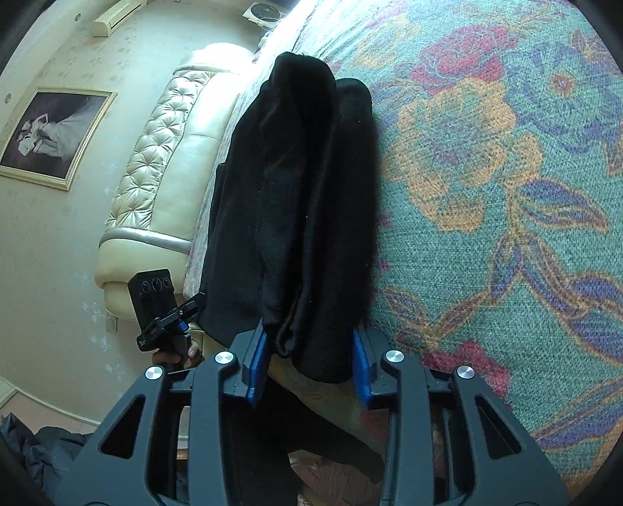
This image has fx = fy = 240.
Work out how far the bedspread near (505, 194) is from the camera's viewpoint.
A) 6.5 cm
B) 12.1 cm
A

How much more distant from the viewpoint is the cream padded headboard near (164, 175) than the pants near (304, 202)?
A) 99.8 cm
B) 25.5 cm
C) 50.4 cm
A

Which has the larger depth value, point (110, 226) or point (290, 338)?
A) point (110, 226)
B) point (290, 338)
A

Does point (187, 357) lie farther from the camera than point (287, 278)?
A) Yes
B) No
A

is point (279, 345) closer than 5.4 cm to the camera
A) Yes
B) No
B

